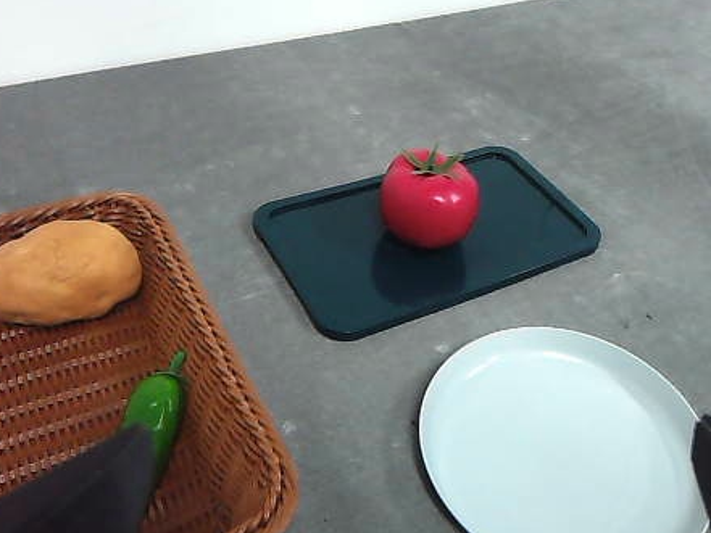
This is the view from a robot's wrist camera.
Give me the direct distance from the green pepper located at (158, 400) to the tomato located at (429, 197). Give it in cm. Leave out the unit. 24.3
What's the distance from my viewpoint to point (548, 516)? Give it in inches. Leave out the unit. 16.8
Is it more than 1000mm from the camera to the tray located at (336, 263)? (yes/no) No.
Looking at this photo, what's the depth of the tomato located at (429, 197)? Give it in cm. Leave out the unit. 55.2
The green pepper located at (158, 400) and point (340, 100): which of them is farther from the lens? point (340, 100)
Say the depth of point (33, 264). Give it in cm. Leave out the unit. 46.9
